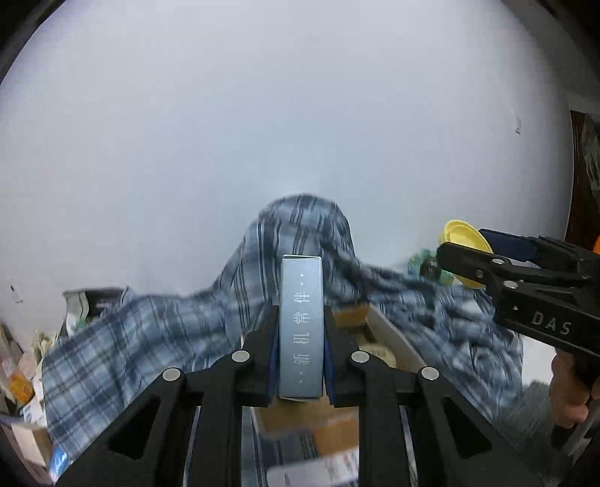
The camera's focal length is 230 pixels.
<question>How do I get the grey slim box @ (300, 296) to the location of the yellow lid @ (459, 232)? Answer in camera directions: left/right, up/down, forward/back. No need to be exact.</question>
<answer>right 12 cm, up 4 cm and forward 4 cm</answer>
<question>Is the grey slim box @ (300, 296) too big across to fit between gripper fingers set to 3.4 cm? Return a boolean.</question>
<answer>false</answer>
